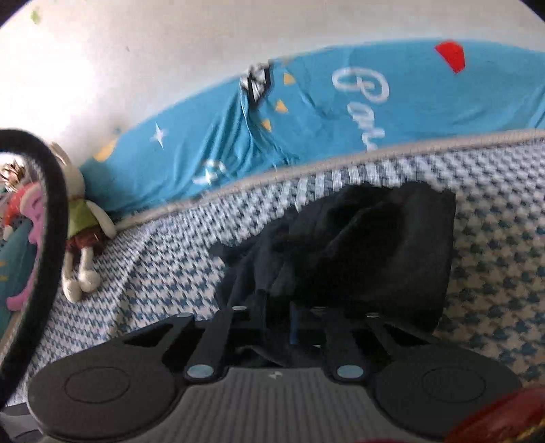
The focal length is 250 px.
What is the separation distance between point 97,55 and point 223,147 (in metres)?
0.409

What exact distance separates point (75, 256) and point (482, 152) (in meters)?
0.732

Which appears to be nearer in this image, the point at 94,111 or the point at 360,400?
the point at 360,400

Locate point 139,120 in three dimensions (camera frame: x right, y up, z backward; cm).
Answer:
(-29.4, 22.7, -47.5)

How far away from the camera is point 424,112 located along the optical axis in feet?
0.985

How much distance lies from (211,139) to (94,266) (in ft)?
1.093

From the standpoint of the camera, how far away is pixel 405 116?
31.1 cm

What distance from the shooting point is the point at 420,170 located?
11.12 inches

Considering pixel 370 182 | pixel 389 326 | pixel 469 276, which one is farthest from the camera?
pixel 370 182

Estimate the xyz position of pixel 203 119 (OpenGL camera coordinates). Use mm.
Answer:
(-113, 169, -385)

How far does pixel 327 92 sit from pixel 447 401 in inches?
14.61

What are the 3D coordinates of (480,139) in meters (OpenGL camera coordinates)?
(0.316, 0.130, -0.275)

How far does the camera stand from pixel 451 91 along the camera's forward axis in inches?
10.74

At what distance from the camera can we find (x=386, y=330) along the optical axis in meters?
0.072

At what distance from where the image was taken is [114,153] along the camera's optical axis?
453mm

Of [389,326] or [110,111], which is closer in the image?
[389,326]

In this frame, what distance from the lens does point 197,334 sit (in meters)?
0.078

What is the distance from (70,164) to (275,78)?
0.522 metres

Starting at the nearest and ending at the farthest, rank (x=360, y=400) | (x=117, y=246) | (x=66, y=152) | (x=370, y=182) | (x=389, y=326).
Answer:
(x=360, y=400) < (x=389, y=326) < (x=370, y=182) < (x=117, y=246) < (x=66, y=152)

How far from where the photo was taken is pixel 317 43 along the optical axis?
1.147 feet

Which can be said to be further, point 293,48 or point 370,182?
point 293,48

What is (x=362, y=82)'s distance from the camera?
30.9 cm

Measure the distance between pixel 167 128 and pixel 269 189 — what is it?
0.222 metres
